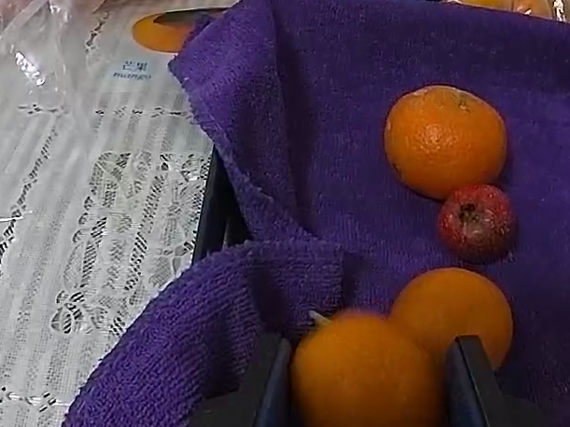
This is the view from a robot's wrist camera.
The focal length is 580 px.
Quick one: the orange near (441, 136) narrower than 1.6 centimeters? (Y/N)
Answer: N.
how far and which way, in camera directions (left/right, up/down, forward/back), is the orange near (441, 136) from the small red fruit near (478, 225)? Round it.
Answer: Left by 1 centimeter; up by 3 centimeters; forward by 1 centimeter.
